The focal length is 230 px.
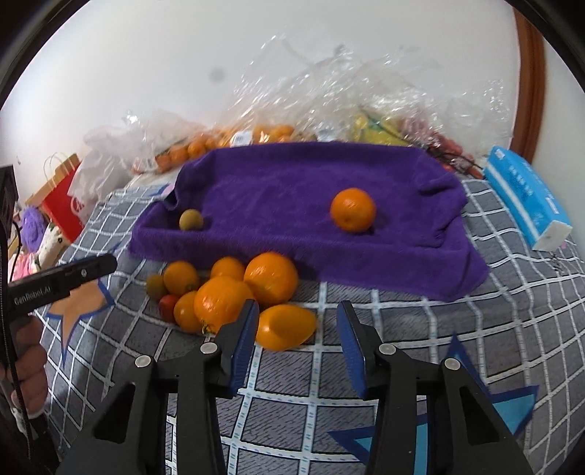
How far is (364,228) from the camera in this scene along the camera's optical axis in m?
0.198

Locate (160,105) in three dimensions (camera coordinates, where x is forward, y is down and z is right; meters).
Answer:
(0.416, -0.371, -0.351)

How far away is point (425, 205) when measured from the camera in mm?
226

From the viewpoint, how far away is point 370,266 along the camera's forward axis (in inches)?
6.42

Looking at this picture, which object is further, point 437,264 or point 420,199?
point 420,199

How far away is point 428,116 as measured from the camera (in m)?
0.259

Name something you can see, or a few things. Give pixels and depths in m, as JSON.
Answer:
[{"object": "small brownish fruit", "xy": [191, 219], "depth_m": 0.230}, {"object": "purple towel", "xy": [293, 204], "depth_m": 0.254}, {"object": "yellow mango", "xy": [286, 326], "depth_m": 0.136}]

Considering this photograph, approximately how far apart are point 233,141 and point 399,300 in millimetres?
396

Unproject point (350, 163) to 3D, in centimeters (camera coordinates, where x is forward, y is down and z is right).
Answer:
(29.8, -12.2, 7.6)

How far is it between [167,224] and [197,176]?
95 mm

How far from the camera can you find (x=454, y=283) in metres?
0.146

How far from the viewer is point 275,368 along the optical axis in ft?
0.453

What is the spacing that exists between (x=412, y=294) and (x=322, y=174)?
0.198m

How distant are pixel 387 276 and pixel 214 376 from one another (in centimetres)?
14.0

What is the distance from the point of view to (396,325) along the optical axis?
0.470 feet

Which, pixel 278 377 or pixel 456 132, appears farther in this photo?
pixel 456 132

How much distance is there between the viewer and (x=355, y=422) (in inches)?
4.11
